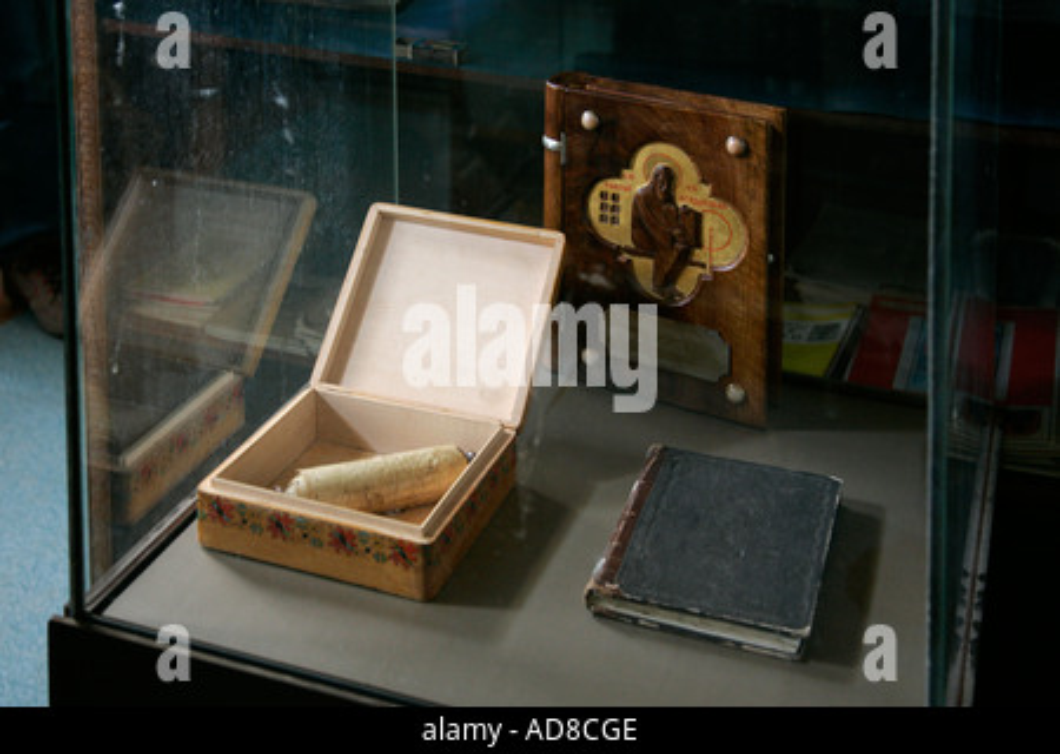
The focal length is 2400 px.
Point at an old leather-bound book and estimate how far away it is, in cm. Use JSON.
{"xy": [677, 229], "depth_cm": 180.8}
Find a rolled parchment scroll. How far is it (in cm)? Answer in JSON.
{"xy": [385, 479], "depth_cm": 170.3}
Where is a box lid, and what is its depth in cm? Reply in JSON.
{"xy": [441, 312], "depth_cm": 183.3}
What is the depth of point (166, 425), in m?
1.730
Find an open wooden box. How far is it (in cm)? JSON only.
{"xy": [396, 404], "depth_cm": 179.2}
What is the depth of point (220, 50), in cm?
173.6
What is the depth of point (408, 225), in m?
1.858
